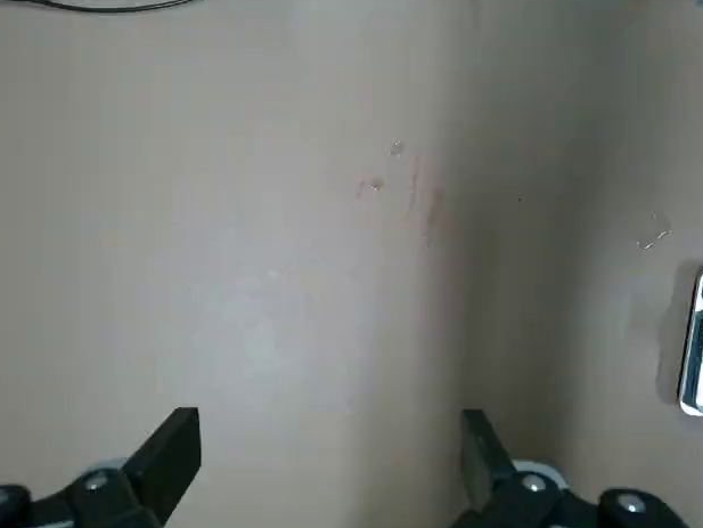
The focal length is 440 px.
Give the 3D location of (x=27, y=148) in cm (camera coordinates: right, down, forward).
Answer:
(-44.1, -15.7, 60.5)

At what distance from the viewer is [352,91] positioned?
1.910 feet

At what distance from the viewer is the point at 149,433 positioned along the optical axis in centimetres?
64.7

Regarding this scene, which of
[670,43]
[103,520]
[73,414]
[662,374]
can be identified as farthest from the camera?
[73,414]

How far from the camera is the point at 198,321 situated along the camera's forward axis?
0.626 m

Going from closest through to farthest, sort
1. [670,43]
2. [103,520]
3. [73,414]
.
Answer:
[103,520] < [670,43] < [73,414]

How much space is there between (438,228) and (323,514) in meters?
0.456

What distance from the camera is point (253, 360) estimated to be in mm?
629

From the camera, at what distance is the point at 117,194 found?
609mm

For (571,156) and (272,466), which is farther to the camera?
(272,466)

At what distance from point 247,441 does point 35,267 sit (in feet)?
1.280

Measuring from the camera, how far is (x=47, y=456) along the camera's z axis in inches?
25.88

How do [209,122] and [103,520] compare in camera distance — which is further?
[209,122]

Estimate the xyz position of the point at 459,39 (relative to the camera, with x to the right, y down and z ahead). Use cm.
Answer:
(13.9, -28.9, 57.0)

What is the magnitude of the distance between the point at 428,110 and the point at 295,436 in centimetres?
49.2

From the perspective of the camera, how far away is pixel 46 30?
1.927 feet

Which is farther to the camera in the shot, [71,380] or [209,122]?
[71,380]

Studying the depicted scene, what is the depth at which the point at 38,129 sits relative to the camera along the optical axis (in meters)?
0.602

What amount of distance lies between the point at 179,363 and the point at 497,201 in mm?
499

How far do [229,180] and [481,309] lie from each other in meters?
0.387

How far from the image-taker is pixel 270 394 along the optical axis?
63.3 cm

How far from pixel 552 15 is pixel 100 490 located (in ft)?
2.196

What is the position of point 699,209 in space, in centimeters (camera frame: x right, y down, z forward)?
(46.4, -7.3, 58.1)
